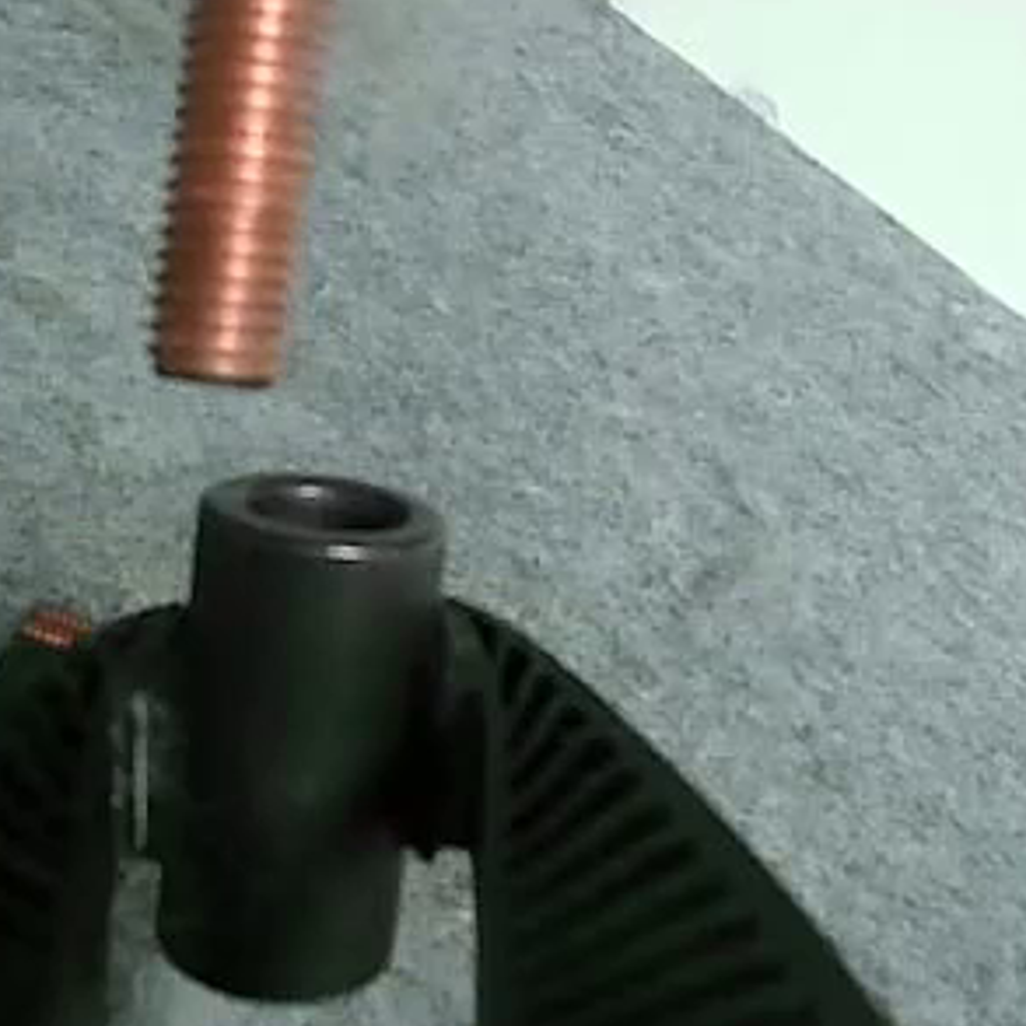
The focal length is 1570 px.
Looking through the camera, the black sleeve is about 0.12 m away.
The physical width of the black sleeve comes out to 0.02 m.
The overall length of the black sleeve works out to 0.04 m.
